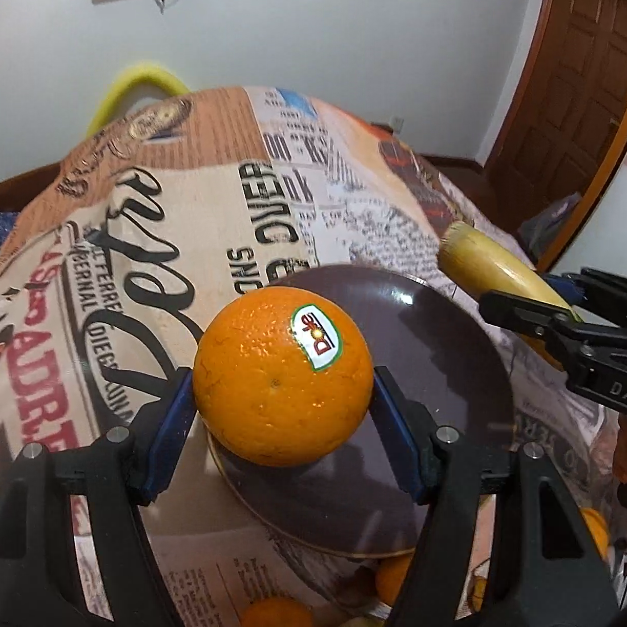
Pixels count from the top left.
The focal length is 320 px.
(1) What's the camera's distance to the dark plate?
Solution: Looks like 193 millimeters.
(2) Give your best guess for how wide the orange is.
Solution: It's about 60 millimeters across.
(3) What distance is the orange from the camera at?
Solution: 89 millimeters, roughly.
